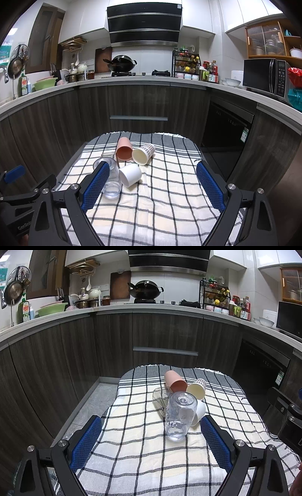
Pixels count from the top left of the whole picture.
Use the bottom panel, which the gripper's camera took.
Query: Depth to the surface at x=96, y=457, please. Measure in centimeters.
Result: 23.9 cm.
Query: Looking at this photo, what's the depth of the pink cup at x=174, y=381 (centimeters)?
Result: About 45.3 cm.
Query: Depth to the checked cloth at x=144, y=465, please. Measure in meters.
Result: I'd estimate 0.240 m.
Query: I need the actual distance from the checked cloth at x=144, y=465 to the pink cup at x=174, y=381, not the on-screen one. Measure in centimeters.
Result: I'd say 29.7 cm.
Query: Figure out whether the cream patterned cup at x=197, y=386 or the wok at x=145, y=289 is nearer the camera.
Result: The cream patterned cup, it seems.
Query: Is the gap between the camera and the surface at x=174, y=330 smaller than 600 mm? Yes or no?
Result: no
